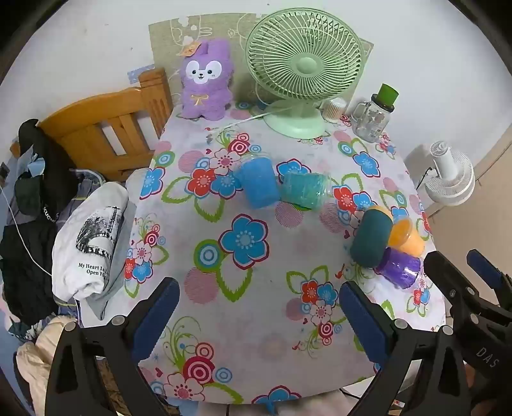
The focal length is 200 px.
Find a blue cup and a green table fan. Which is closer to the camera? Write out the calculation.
Blue cup: at (255, 173), depth ~ 32.3 cm
Green table fan: at (287, 68), depth ~ 26.0 cm
Comparison: 26.0 < 32.3
Answer: green table fan
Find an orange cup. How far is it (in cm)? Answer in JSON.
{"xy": [404, 237], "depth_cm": 29.4}
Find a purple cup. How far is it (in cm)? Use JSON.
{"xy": [399, 268], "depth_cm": 27.7}
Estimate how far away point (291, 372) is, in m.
0.242
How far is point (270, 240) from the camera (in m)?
0.336
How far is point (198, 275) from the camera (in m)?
0.300
